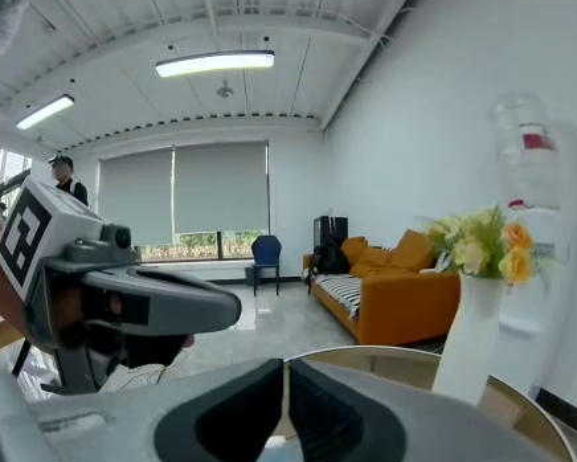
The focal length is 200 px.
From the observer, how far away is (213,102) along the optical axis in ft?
9.096

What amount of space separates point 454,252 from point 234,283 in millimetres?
3192

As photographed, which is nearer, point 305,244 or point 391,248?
point 391,248

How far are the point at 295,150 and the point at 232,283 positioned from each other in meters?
2.553

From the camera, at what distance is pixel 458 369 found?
218mm

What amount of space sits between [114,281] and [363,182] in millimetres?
2533

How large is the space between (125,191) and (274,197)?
277.4 cm

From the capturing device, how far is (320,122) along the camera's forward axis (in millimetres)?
3409

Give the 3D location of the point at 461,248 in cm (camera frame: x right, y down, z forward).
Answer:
(26.0, 1.8, 24.5)

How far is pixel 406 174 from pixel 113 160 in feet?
15.382

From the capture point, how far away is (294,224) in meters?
3.367

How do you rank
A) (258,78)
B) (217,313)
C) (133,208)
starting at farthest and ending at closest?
1. (133,208)
2. (258,78)
3. (217,313)

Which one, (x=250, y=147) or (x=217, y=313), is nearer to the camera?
(x=217, y=313)

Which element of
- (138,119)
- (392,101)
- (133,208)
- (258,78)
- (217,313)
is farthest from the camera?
(133,208)

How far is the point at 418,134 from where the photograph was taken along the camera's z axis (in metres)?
1.385

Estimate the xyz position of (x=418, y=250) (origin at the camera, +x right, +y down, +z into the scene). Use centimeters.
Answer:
(89.8, 11.7, 122.6)

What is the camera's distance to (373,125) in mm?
2040

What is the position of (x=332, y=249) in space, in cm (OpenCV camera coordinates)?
(45.6, 18.6, 201.1)

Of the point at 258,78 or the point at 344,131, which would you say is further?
the point at 344,131

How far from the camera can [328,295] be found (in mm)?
1481

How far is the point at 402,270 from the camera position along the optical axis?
123.8 centimetres

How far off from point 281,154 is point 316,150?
64.6 centimetres

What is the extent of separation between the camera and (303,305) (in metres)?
2.164
